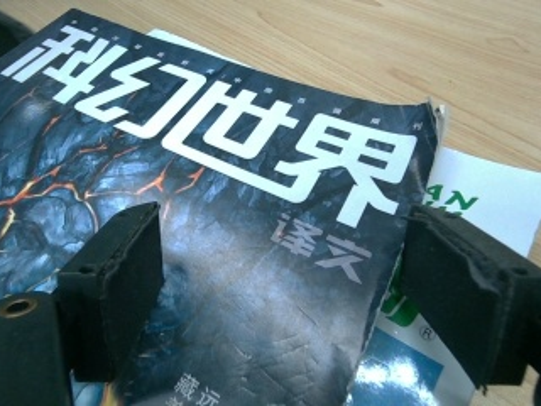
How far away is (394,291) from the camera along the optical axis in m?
0.091

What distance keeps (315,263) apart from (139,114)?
9.2 centimetres

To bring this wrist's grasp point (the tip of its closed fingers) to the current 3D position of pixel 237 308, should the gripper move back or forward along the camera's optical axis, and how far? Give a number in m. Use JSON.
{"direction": "back", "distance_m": 0.024}

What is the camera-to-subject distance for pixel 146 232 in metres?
0.077

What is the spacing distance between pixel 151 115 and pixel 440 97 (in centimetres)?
13.5

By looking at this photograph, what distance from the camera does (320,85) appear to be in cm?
18.6

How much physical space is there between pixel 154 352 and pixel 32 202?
0.071m

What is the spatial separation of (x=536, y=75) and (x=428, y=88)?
5.5 centimetres

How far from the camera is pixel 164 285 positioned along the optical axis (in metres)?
0.089

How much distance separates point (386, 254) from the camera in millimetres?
90

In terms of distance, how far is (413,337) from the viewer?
0.091m

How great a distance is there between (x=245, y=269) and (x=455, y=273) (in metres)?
0.045

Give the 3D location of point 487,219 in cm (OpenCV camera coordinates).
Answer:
(6.1, 0.5, 10.7)

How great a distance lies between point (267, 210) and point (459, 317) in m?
0.049

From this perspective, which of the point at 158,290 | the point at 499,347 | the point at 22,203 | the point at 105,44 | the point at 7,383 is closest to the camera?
the point at 7,383

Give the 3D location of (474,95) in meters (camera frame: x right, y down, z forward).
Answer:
(0.097, -0.052, 0.181)

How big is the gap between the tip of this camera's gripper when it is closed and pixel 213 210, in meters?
0.020

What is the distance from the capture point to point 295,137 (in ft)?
0.417

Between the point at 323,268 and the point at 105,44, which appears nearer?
the point at 323,268

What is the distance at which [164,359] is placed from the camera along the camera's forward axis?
8.3cm

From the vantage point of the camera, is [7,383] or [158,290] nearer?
[7,383]

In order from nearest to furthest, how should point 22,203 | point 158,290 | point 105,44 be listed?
1. point 158,290
2. point 22,203
3. point 105,44

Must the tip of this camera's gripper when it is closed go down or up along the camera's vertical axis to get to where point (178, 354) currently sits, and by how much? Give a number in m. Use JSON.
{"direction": "down", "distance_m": 0.031}

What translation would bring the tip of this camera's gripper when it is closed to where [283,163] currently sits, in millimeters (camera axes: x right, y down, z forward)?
(2, -20, 11)

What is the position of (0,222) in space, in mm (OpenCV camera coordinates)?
(-86, 6, 112)

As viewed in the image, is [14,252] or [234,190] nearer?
[14,252]

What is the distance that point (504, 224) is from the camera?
4.10 inches
